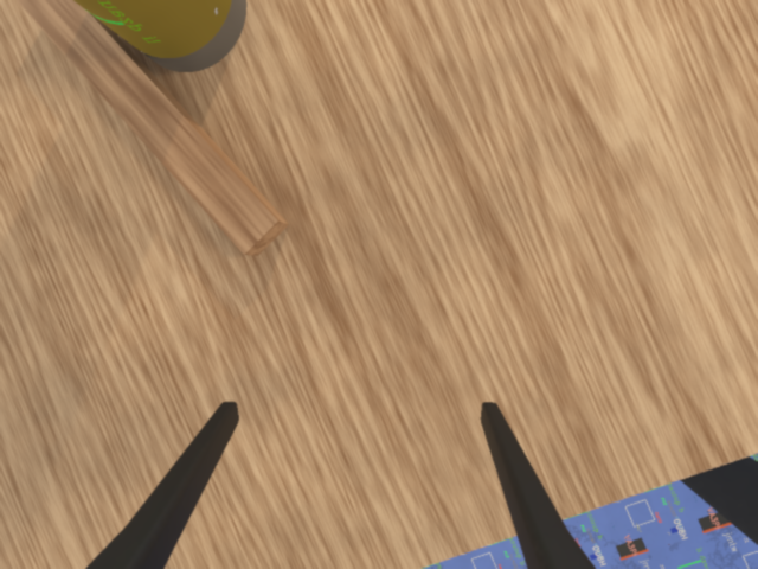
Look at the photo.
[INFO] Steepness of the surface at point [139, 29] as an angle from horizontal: 90 degrees
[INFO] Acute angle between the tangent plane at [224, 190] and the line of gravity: 90 degrees
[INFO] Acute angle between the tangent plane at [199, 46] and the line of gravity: 1 degree
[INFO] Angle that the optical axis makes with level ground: 83 degrees
